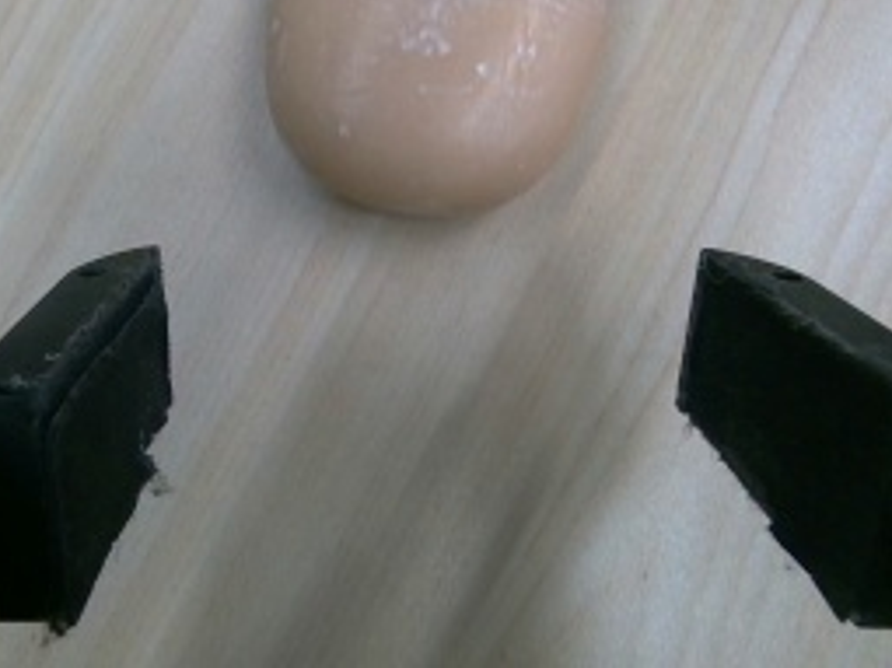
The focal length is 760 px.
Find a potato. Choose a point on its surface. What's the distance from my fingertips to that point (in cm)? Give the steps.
Where the fingertips would meet: at (425, 299), depth: about 11.4 cm
Potato: at (442, 1), depth: about 12.0 cm
Ahead = object depth - fingertip depth = 12.0 - 11.4 = 0.6 cm
Right of the fingertips: about 0.3 cm
Down from the fingertips: about -4.7 cm
Straight-line distance = sqrt(ahead^2 + right^2 + down^2) = sqrt(0.6^2 + 0.3^2 + (-4.7)^2) = 4.7 cm
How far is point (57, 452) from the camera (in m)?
0.067
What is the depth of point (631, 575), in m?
0.131
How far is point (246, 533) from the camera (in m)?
0.137
